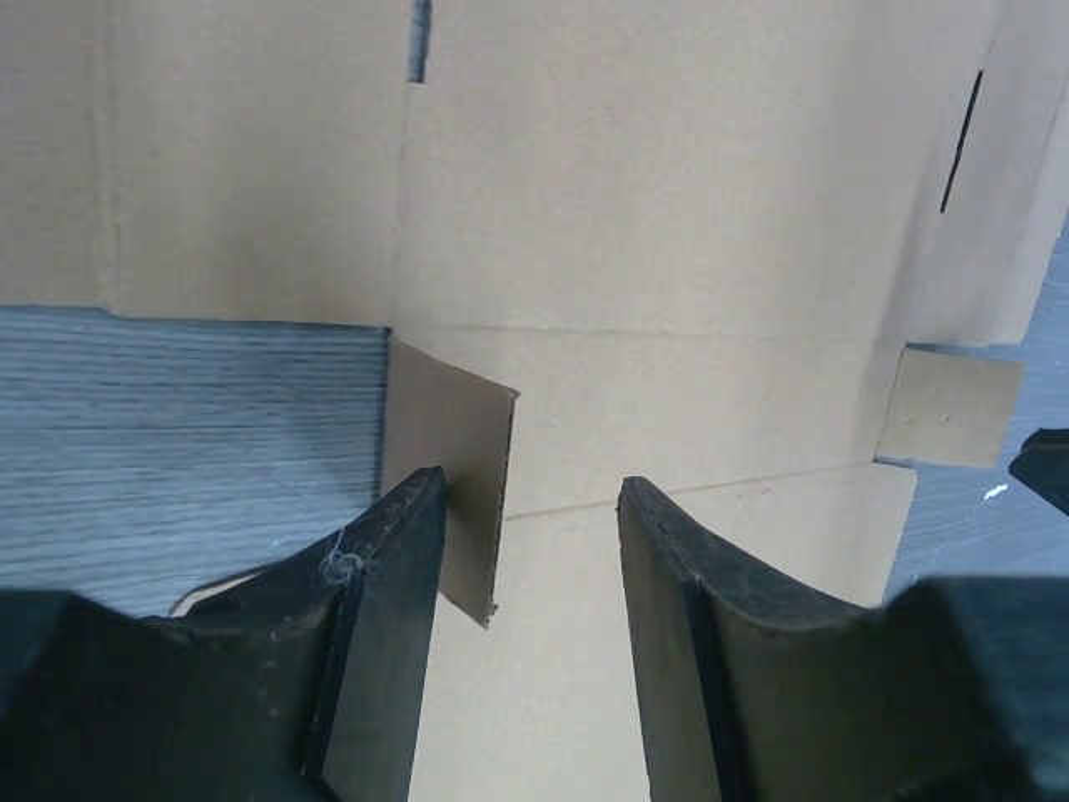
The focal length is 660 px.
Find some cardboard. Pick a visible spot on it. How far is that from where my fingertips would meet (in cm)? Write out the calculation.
Where the fingertips would meet: pixel (525, 478), depth ≈ 14.9 cm
Cardboard: pixel (952, 401), depth ≈ 34.9 cm
Forward = object depth - fingertip depth = 34.9 - 14.9 = 20.0 cm
Right of the fingertips ≈ 22.7 cm
Down from the fingertips ≈ -1.8 cm
Total distance = √(forward² + right² + down²) = √(20.0² + 22.7² + (-1.8)²) = 30.3 cm
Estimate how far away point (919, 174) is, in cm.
28.1
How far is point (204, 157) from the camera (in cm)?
14.0
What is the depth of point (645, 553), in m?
0.109
